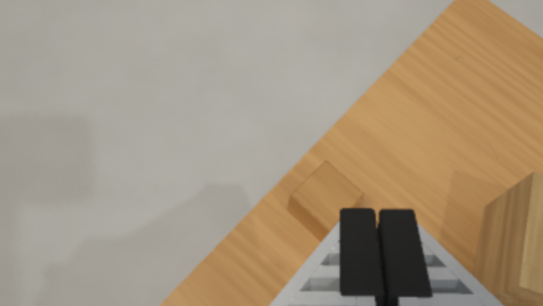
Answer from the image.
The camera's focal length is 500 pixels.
How far apart, point to point, are the block @ (322, 199) and pixel (123, 278)?
Estimated: 0.094 m.
Between pixel (94, 110) and the block @ (322, 199), what's closest to the camera?
Looks like the block @ (322, 199).
what depth is pixel (123, 278) at
It's roughly 0.231 m from the lens.
